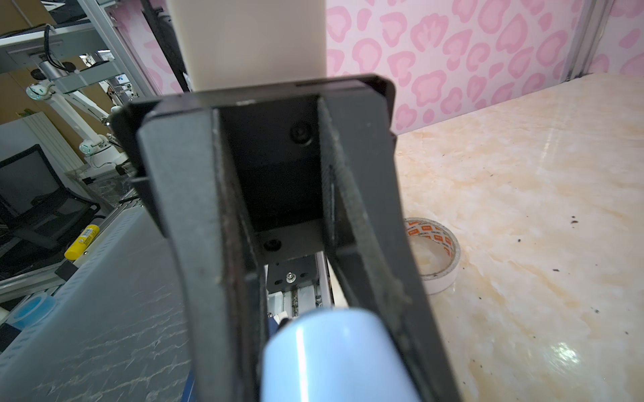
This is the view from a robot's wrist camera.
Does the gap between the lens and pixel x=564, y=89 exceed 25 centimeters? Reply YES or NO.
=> YES
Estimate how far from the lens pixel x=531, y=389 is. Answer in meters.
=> About 0.171 meters.
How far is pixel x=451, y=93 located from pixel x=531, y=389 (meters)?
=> approx 0.620 meters
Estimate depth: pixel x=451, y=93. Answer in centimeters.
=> I'd estimate 60.1 centimeters.
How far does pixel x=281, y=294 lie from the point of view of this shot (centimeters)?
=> Its depth is about 29.0 centimeters.
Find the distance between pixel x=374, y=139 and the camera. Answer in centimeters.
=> Estimated at 6.1 centimeters.
